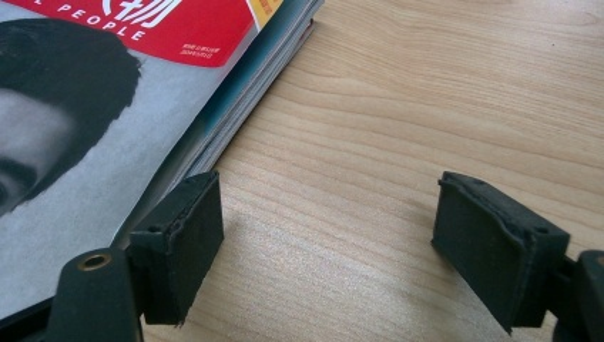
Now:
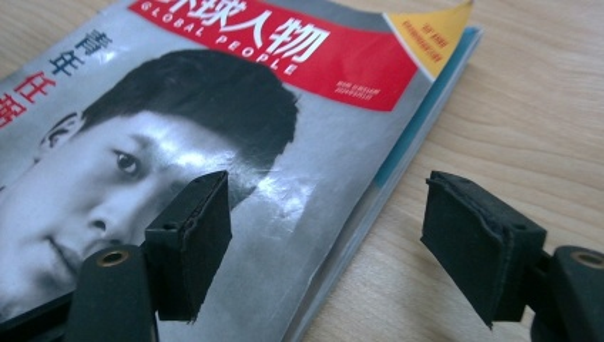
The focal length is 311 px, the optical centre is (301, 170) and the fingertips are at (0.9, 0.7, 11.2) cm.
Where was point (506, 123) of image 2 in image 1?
[350, 74]
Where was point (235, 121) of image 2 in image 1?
[71, 91]
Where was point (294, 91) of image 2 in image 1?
[138, 57]
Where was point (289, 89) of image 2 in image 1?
[134, 54]
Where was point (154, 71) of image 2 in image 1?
out of view
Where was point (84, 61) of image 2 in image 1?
out of view
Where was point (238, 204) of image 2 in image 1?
[65, 174]
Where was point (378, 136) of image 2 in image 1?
[208, 90]
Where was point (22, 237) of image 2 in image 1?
out of view
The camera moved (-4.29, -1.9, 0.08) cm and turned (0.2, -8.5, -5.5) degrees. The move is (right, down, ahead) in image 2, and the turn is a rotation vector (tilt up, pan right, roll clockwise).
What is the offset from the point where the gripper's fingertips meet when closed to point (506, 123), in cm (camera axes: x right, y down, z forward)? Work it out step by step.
Same point in image 1: (350, 74)
Lens distortion: small
Corrected for the turn = (350, 74) rotated by (-0.2, 8.5, 5.5) degrees = (408, 79)
Shift in x = 408 − 506 = -98 px
Pixels from centre = 408 − 301 = 107 px
Depth = (focal length × move right − pixels from centre × move ahead) / shift = (311 × (-4.29) − 107 × 0.08) / (-98) = (-1334.19 − 8.56) / (-98) = -1342.75 / (-98) = 13.7 cm
Right of the camera = (x − centre x) × depth / focal length = (506 − 301) × 13.7 / 311 = 9.0 cm
Down from the camera = (y − centre y) × depth / focal length = (123 − 170) × 13.7 / 311 = -2.1 cm
From the fingertips = (right, down, depth) − fingertips = (9.0, -2.1, 13.7) − (0.9, 0.7, 11.2) = (8.1, -2.8, 2.5) cm
Would closing now pinch that exact spot? no
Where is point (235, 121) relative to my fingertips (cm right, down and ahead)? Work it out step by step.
Same point in image 1: (71, 91)
Lens distortion: small
Corrected for the turn = (71, 91) rotated by (-0.2, 8.5, 5.5) degrees = (143, 81)
Shift in x = 143 − 235 = -92 px
Pixels from centre = 143 − 301 = -158 px
Depth = (focal length × move right − pixels from centre × move ahead) / shift = (311 × (-4.29) − (-158) × 0.08) / (-92) = (-1334.19 − (-12.64)) / (-92) = -1321.55 / (-92) = 14.4 cm
Right of the camera = (x − centre x) × depth / focal length = (235 − 301) × 14.4 / 311 = -3.1 cm
Down from the camera = (y − centre y) × depth / focal length = (121 − 170) × 14.4 / 311 = -2.3 cm
From the fingertips = (right, down, depth) − fingertips = (-3.1, -2.3, 14.4) − (0.9, 0.7, 11.2) = (-4.0, -3.0, 3.2) cm
Would closing now pinch that exact spot? no
